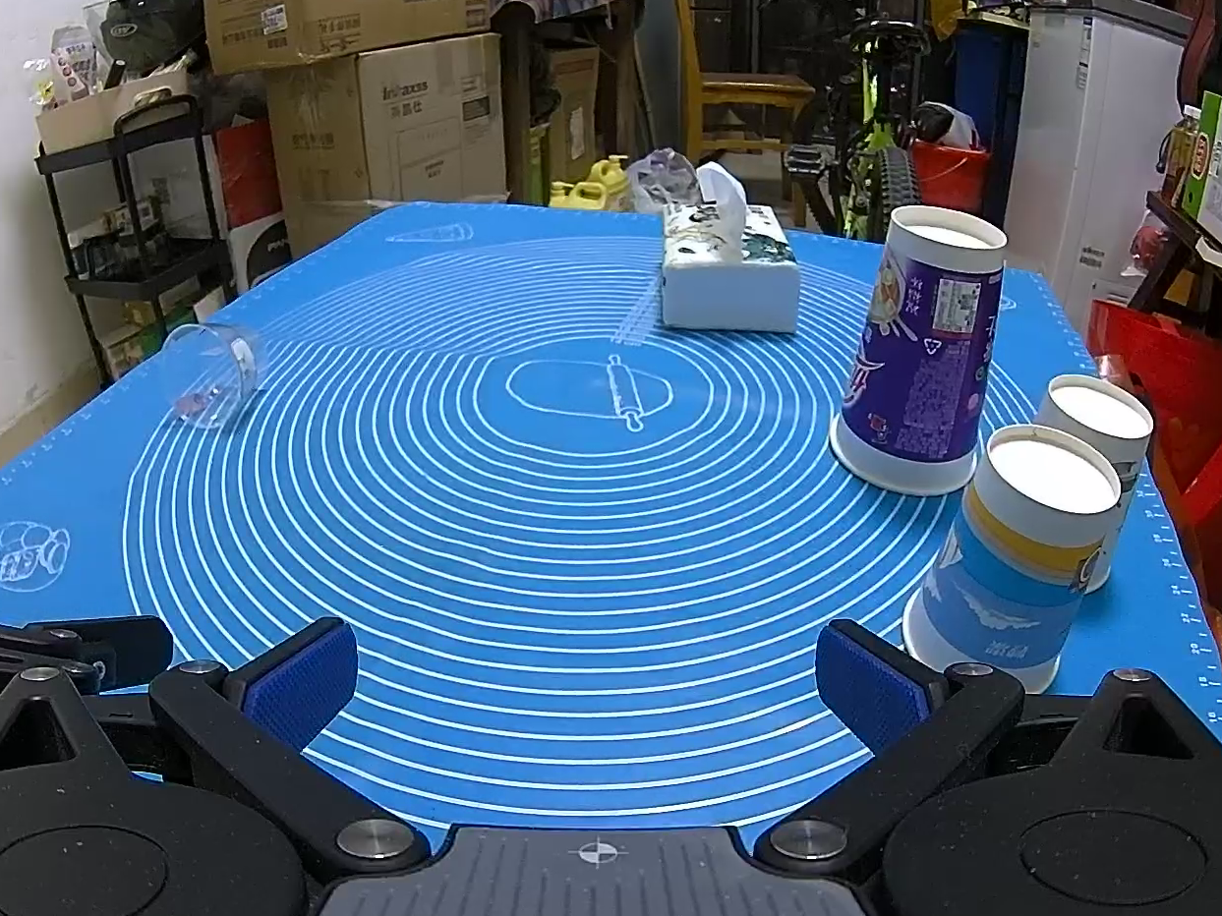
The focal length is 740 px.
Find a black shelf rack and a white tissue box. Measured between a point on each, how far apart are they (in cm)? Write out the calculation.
Black shelf rack: at (170, 260), depth ~ 111.4 cm
White tissue box: at (717, 282), depth ~ 46.4 cm
Gap across the image ~ 86.1 cm
Depth gap = 111.4 - 46.4 = 65.0 cm
Total distance = sqrt(gap across the image**2 + depth gap**2) = sqrt(86.1**2 + 65.0**2) = 107.9 cm
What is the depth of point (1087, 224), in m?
1.20
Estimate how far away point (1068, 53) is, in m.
1.15
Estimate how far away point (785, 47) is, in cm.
270.1
